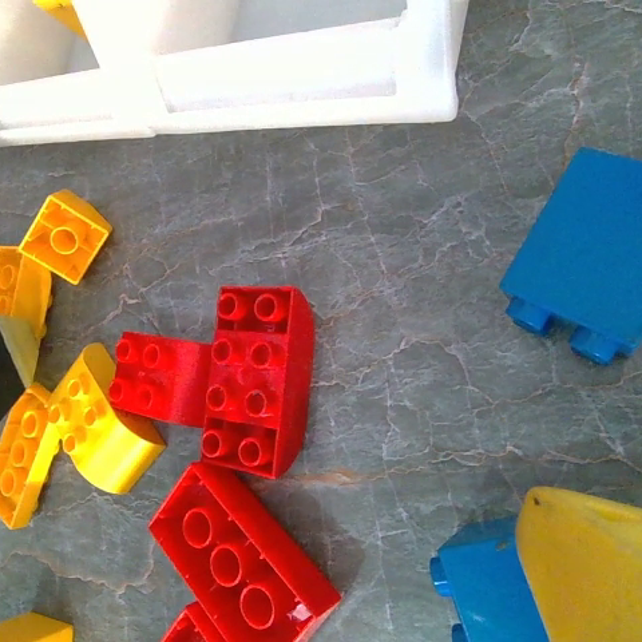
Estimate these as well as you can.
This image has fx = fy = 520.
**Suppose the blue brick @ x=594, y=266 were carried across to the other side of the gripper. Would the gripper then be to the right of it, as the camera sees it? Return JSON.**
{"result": "yes"}

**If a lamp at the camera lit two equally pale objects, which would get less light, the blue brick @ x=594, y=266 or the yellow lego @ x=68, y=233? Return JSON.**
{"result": "the yellow lego"}

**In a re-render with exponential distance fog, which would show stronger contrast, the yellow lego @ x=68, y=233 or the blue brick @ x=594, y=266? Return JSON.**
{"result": "the blue brick"}

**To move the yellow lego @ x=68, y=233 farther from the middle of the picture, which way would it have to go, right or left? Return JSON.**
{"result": "left"}

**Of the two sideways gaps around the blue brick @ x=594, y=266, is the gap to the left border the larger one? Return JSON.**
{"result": "yes"}

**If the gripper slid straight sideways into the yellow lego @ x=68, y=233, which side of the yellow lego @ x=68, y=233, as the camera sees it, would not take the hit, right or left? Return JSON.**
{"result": "left"}

